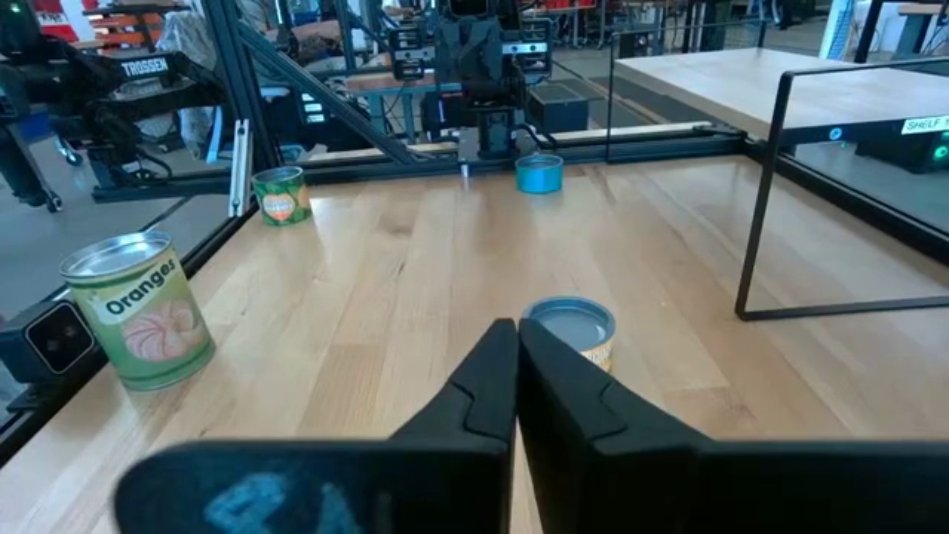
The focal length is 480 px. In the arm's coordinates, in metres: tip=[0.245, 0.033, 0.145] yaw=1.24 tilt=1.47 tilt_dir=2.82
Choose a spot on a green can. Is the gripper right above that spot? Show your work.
Green can: pixel (123, 275)
Going straight down, the gripper lands: below the image
Gap right in the image ≈ -0.249 m
Gap up in the image ≈ 0.190 m
Image right, in the arm's axes = (cos(yaw), sin(yaw)) = (cos(1.24), sin(1.24)) = (0.325, 0.946)
Image up, in the arm's axes = (-sin(yaw), cos(yaw)) = (-0.946, 0.325)
Move = gap right · image right + gap up · image up = -0.249 · (0.325, 0.946) + 0.190 · (-0.946, 0.325) = (-0.261, -0.174) m
Goal = tip + move = (0.245, 0.033) + (-0.261, -0.174) = (-0.016, -0.141) m
Distance to move = √((-0.261)² + (-0.174)²) = 0.314 m
Lined up (within 0.02 m)? 0.314 ≥ 0.02, so no
